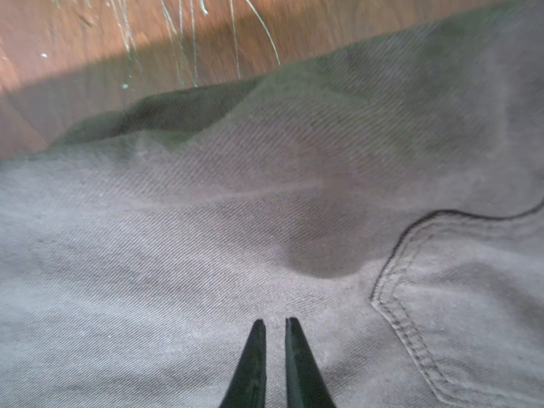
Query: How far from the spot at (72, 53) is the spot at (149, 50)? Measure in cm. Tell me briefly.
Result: About 3.9 centimetres apart.
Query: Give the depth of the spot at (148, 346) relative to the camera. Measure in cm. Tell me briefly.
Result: I'd estimate 12.6 centimetres.
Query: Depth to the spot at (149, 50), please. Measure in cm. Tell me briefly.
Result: Depth: 11.3 centimetres.
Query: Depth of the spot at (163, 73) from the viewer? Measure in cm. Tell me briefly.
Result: I'd say 11.5 centimetres.
